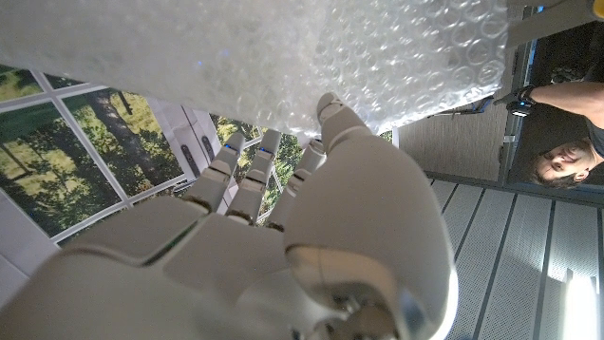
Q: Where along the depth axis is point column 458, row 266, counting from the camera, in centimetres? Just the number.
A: 134
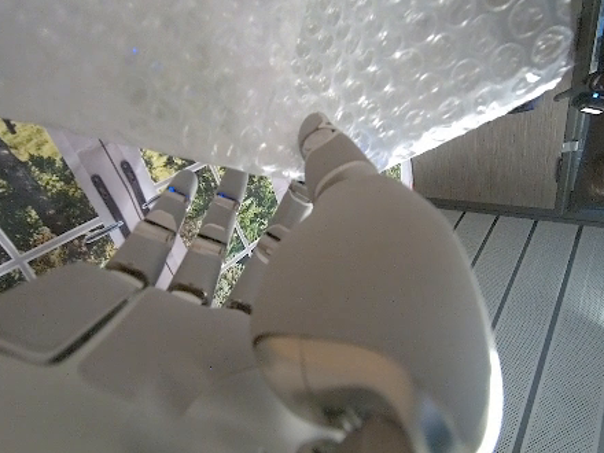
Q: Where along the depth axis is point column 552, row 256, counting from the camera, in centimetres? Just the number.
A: 166
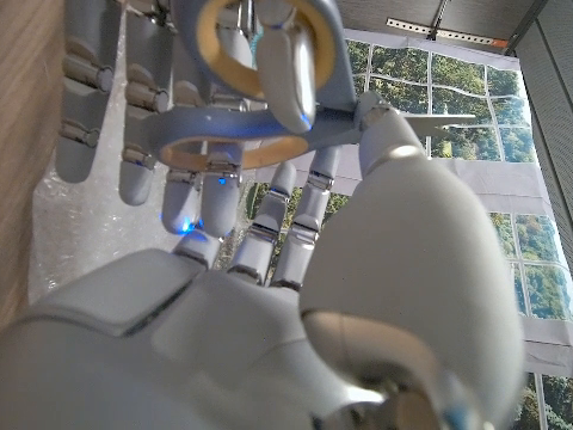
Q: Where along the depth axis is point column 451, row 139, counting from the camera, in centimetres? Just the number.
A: 71
